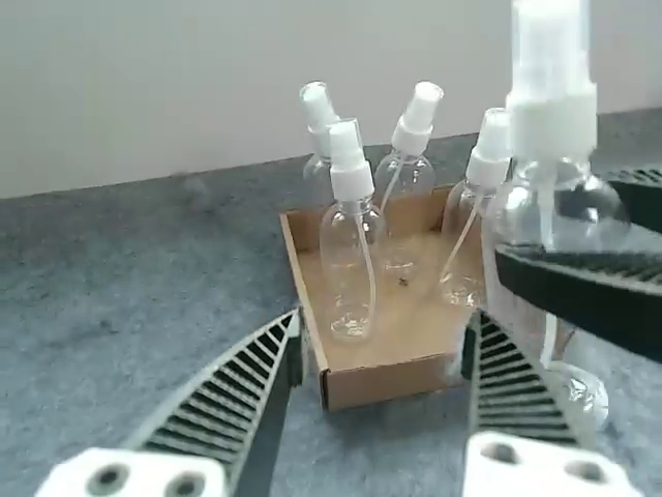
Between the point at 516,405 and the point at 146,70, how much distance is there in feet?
1.391

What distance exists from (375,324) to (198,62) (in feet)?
0.930

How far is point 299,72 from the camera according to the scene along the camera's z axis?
0.447 meters

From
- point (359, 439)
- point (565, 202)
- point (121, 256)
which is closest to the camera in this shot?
point (565, 202)

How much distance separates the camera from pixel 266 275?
0.364m

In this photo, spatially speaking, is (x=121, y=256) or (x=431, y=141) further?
(x=431, y=141)

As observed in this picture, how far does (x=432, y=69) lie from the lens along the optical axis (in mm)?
478

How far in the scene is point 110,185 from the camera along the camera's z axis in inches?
18.60

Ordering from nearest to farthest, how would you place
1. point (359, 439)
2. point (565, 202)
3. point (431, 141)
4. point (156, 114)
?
point (565, 202) → point (359, 439) → point (156, 114) → point (431, 141)

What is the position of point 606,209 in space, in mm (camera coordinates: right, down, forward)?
(74, -11, 127)

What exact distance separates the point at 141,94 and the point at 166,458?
0.417 metres

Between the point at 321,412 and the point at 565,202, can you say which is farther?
the point at 321,412

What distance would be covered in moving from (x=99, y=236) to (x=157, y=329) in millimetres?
136

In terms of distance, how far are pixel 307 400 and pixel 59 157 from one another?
341mm

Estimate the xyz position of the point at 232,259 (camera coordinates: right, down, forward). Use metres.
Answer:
(-0.081, 0.009, 0.382)

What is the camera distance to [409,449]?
254 mm

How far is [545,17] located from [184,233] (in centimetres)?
35.1

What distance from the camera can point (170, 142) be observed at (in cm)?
45.9

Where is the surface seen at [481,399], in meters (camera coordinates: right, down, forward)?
(0.029, 0.029, 0.091)

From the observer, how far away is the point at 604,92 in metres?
0.547

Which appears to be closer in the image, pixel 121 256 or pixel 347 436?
pixel 347 436

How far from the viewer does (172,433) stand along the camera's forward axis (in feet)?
0.277

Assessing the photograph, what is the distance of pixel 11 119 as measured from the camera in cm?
41.1
